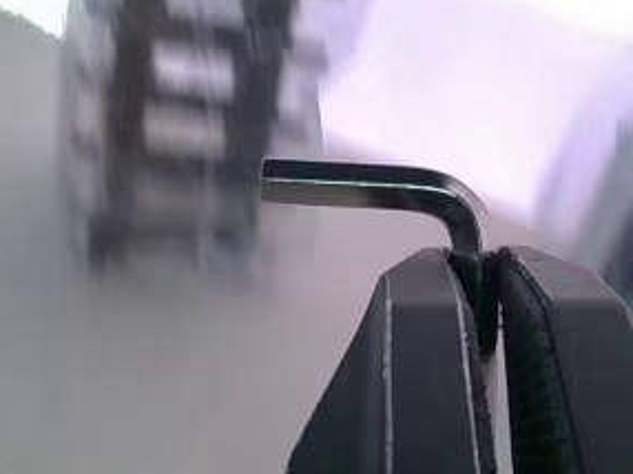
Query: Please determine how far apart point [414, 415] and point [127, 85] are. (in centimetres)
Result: 36.5
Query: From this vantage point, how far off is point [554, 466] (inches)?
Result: 2.5
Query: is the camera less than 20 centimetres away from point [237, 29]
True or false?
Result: False.
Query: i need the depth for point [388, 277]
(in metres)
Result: 0.086
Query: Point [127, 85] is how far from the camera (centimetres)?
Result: 40.7
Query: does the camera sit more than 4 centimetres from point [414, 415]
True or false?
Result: True.
